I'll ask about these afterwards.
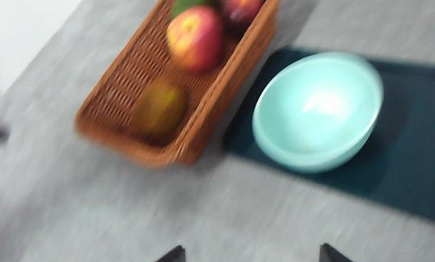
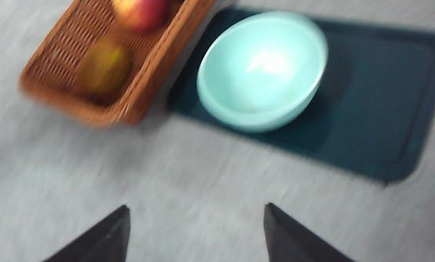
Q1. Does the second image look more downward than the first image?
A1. Yes.

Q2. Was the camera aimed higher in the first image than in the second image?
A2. Yes.

